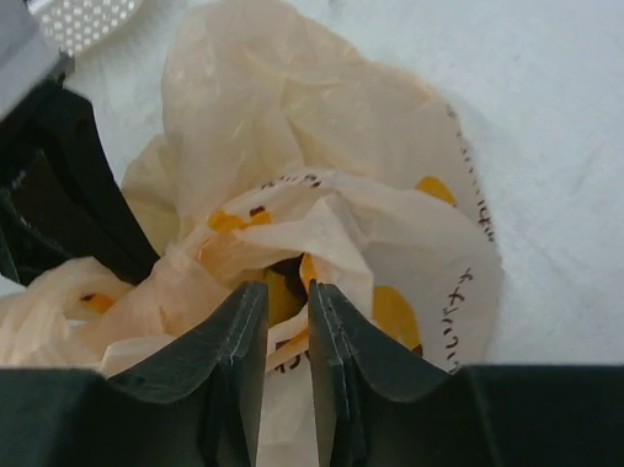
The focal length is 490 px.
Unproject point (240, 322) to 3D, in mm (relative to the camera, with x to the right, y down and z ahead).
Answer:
(-15, 19, 101)

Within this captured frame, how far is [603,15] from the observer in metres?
0.30

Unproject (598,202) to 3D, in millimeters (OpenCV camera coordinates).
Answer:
(165, -18, 285)

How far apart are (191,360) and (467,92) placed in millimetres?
297

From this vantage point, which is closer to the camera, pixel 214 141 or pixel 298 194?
pixel 298 194

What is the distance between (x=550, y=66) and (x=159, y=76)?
1.019ft

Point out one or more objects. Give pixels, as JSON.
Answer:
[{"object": "bag", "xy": [389, 239]}]

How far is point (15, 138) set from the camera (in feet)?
0.52

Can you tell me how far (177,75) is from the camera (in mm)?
204

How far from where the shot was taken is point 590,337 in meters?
0.27

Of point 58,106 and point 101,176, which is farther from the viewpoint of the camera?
point 101,176

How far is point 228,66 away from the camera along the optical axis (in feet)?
0.67

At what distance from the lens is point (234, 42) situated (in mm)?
207

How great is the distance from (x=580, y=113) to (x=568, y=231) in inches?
2.88

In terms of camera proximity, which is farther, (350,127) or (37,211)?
(350,127)

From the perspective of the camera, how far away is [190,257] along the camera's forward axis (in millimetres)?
180

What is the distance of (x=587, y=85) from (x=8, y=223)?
0.32m

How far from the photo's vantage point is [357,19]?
0.36 meters
